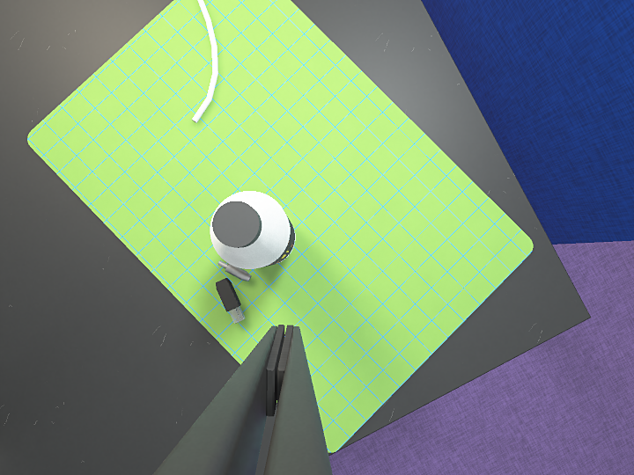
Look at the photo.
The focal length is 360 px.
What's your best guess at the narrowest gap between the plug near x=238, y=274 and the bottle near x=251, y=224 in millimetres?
12 mm.

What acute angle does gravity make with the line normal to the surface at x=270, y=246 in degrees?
62 deg.

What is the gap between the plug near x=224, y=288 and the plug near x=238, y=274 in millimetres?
6 mm.

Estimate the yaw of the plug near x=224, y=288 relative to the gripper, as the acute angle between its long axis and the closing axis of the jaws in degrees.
64 deg.

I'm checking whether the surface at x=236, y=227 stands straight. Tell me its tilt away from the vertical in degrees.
90 deg.

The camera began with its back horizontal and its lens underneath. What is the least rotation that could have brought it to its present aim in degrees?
3 deg.

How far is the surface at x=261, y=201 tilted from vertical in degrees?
28 deg.

